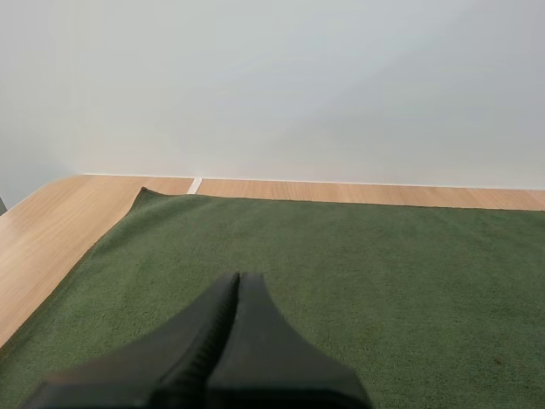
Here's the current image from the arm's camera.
### Which is nearer to the camera, would you say: the point at (207, 24) or the towel at (341, 283)? Use a full sentence. Answer 'none' if you can't see it.
Of the point at (207, 24) and the towel at (341, 283), the one in front from the camera's view is the towel at (341, 283).

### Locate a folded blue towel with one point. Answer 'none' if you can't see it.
none

